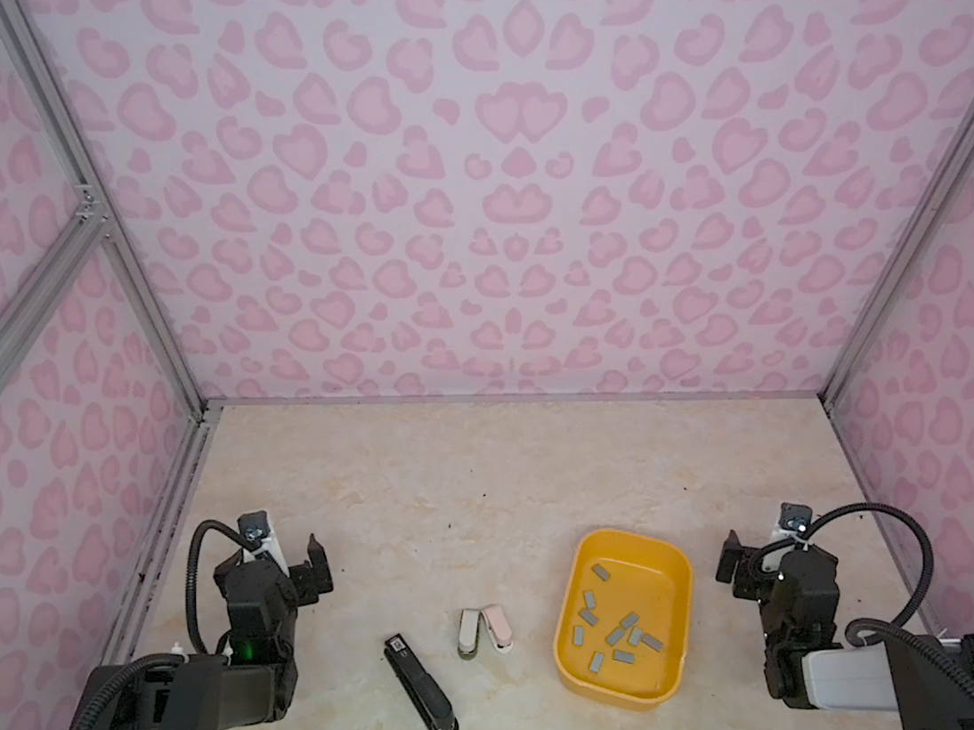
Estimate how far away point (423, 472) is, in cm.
113.6
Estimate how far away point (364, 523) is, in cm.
107.1
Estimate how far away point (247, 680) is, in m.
0.627
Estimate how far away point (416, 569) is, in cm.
101.6
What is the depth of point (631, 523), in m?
1.062
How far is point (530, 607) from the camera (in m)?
0.973
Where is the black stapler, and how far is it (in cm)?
(430, 700), 84.8 cm
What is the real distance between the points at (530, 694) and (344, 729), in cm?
24.7
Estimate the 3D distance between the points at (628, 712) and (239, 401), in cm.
87.3
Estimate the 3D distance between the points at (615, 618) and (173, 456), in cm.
82.9
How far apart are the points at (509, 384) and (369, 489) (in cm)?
33.4
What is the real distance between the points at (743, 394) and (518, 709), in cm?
73.8
